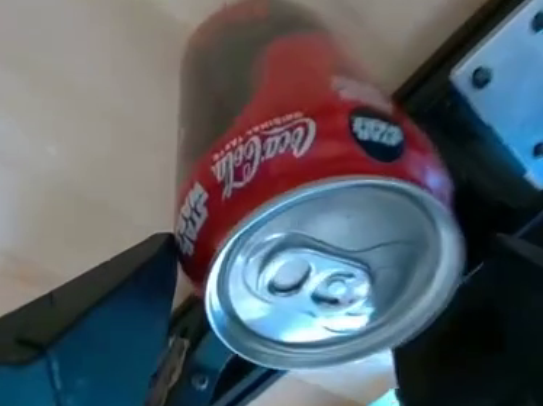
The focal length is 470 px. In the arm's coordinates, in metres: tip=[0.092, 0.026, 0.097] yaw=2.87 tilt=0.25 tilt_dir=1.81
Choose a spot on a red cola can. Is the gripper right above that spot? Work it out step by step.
Red cola can: at (317, 231)
Going straight down, the gripper lands at: (341, 252)
Offset right in the image ≈ -0.008 m
Offset up in the image ≈ 0.017 m
Image right, in the arm's axes = (cos(yaw), sin(yaw)) = (cos(2.87), sin(2.87)) = (-0.963, 0.268)
Image up, in the arm's axes = (-sin(yaw), cos(yaw)) = (-0.268, -0.963)
Move = offset right * image right + offset up * image up = -0.008 * (-0.963, 0.268) + 0.017 * (-0.268, -0.963) = (0.003, -0.019) m
Goal = tip + move = (0.092, 0.026) + (0.003, -0.019) = (0.095, 0.007) m
Length of the move = sqrt(0.003^2 + (-0.019)^2) = 0.019 m
Lined up (within 0.02 m)? 0.019 < 0.02, so yes
